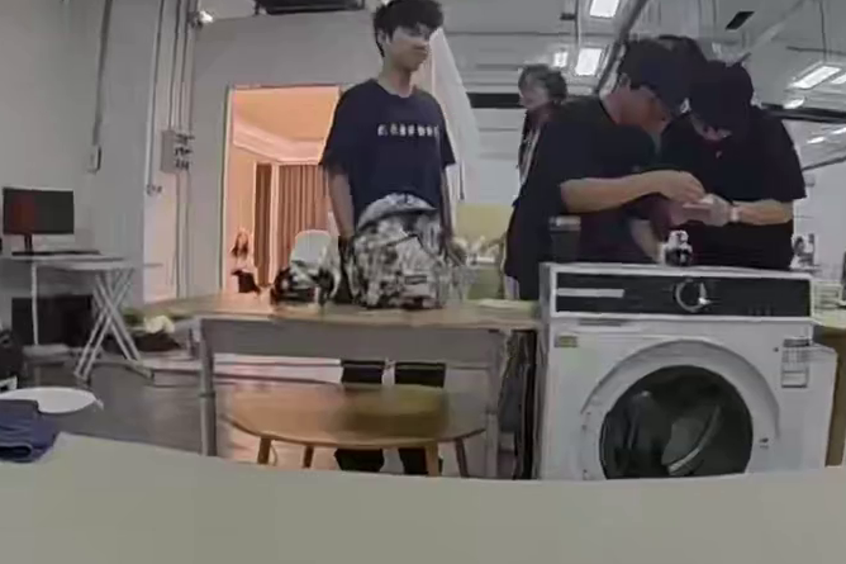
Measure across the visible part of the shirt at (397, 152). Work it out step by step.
Real span ~ 44.3 cm
Edge pixels: (327, 140), (451, 163)
Apparent span = sqrt((451 - 327)**2 + (163 - 140)**2) = 126 px
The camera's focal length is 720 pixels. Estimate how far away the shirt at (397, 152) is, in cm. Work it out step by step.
Depth = focal length * real span / apparent span = 720 * 44.3 / 126 = 253.1 cm
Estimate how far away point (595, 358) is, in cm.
147.5
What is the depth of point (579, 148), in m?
2.060
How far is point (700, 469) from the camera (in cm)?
153.0
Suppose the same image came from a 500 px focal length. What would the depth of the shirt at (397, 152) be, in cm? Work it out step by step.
Depth = focal length * real span / apparent span = 500 * 44.3 / 126 = 175.8 cm
